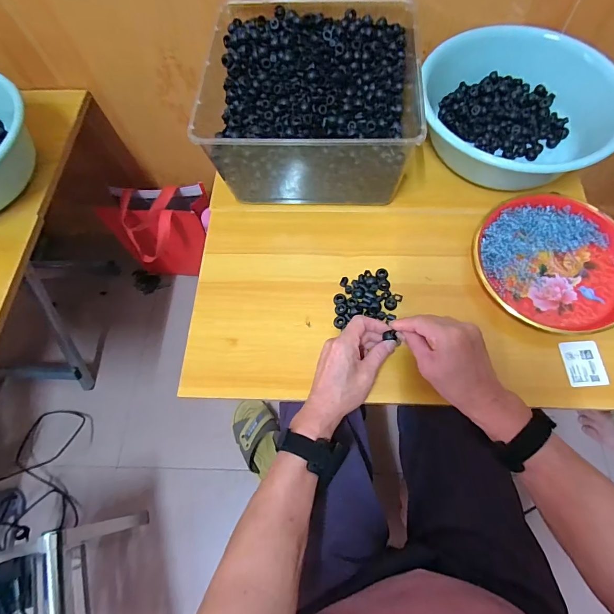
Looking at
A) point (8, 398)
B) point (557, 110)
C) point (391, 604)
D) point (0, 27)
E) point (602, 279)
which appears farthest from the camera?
point (8, 398)

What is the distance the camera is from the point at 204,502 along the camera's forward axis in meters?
0.90

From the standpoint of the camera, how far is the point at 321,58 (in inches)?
22.58

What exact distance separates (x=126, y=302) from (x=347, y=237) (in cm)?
77.6

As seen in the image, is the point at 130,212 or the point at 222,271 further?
the point at 130,212

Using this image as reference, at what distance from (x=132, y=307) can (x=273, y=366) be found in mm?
762

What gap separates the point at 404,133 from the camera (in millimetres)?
555

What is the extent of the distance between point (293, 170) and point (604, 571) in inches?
22.42

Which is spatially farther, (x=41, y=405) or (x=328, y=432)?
(x=41, y=405)

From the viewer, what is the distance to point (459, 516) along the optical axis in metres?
0.46

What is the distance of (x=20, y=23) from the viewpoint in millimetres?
650

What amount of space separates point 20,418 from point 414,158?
3.731ft

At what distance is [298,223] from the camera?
615 mm

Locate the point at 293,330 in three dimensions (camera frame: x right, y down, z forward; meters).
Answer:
(-0.018, 0.033, 0.517)

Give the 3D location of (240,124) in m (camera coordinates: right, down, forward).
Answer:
(-0.098, -0.270, 0.562)

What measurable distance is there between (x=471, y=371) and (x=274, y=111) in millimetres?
464

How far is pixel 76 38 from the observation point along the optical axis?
68.2 cm

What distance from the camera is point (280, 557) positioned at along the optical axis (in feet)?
1.10

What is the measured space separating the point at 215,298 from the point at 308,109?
1.057 feet

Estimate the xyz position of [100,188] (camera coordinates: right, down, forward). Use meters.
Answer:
(-0.532, -0.305, 0.993)

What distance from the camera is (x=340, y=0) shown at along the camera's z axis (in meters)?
0.58

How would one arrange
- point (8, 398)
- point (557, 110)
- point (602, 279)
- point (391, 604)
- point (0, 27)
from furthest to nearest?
point (8, 398) → point (0, 27) → point (557, 110) → point (602, 279) → point (391, 604)

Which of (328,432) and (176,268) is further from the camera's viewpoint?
(176,268)
